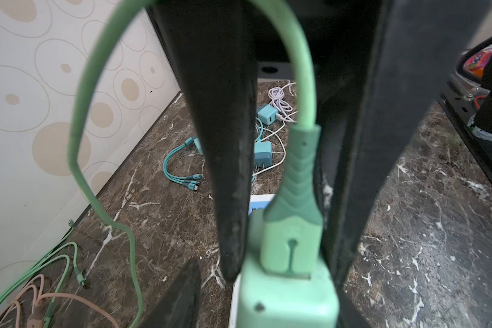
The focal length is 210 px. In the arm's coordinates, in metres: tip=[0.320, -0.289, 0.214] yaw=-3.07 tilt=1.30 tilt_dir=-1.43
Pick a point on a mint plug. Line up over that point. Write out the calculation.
Mint plug: at (288, 305)
Where the gripper would land: (254, 267)
Offset right in the image ≈ 0.018 m
Offset up in the image ≈ -0.021 m
Image right, in the arm's axes = (cos(yaw), sin(yaw)) = (cos(-3.07), sin(-3.07)) = (-0.997, -0.072)
Image up, in the arm's axes = (-sin(yaw), cos(yaw)) = (0.072, -0.997)
Move = offset right * image right + offset up * image up = 0.018 * (-0.997, -0.072) + (-0.021) * (0.072, -0.997) = (-0.019, 0.020) m
Target = tip + move = (0.320, -0.289) + (-0.019, 0.020) = (0.301, -0.269) m
Distance to move = sqrt((-0.019)^2 + 0.020^2) = 0.028 m
Lined up to begin with (within 0.02 m)? 0.028 >= 0.02, so no
